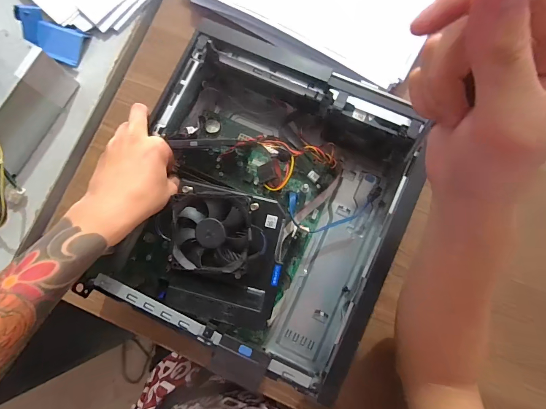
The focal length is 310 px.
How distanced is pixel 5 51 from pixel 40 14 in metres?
0.102

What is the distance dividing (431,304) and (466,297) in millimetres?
42

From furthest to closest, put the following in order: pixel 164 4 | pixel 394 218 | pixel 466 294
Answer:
pixel 164 4 > pixel 394 218 > pixel 466 294

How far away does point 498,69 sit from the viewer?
0.417 ft

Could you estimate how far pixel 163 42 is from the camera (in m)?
0.460

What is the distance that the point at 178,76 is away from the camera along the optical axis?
35.3cm

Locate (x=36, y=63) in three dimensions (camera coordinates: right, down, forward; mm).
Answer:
(-285, -168, 379)

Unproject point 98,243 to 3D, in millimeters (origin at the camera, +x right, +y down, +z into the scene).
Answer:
(-151, 34, 267)

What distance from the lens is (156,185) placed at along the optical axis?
0.310 metres

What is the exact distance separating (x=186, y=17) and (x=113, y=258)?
0.352 meters

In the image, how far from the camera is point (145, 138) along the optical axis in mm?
312

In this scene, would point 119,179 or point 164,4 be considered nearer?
point 119,179

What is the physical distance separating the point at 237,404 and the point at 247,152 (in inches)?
12.37

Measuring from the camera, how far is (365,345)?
0.400 metres

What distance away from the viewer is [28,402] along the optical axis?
1.164m

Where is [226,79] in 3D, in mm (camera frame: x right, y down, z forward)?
(-65, -172, 443)

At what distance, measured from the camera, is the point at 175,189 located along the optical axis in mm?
342

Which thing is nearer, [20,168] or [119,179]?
[119,179]

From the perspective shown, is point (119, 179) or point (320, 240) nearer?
point (119, 179)

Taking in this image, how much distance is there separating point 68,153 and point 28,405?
1.297 m

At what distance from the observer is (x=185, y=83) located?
355mm

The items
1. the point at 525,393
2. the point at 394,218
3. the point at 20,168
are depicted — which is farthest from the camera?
the point at 20,168

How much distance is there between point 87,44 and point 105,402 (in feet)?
4.497
